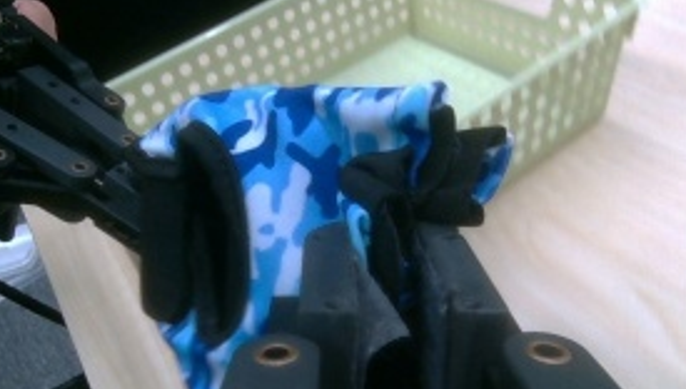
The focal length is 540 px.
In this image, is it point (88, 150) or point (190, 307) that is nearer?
point (190, 307)

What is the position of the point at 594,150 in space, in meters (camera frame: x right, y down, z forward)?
(0.159, -0.027, 0.350)

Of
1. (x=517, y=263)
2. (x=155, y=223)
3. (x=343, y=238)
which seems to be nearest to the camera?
(x=343, y=238)

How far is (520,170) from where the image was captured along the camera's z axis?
34.0 centimetres

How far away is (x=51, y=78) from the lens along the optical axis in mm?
191

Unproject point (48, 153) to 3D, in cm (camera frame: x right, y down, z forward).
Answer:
(-9.2, -1.3, 16.7)

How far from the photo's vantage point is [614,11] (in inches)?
13.13

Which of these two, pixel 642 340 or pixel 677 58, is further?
pixel 677 58

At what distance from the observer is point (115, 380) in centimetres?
29.3

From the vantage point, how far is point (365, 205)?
9.6cm

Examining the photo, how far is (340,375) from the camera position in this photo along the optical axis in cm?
7.1

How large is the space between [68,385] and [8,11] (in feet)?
1.361

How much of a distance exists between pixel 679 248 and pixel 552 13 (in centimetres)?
17.6

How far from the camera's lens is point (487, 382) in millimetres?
70

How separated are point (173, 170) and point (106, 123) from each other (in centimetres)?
5.1

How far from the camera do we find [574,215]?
316 millimetres

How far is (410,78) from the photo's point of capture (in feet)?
1.462

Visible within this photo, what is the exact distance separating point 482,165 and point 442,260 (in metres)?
0.023

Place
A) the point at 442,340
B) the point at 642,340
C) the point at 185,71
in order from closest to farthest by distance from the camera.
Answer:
the point at 442,340
the point at 642,340
the point at 185,71

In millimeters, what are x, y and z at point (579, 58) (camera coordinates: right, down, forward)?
(131, -75, 307)

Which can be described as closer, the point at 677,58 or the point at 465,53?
the point at 677,58

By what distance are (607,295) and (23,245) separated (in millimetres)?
1355

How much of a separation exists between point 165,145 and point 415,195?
0.090 meters
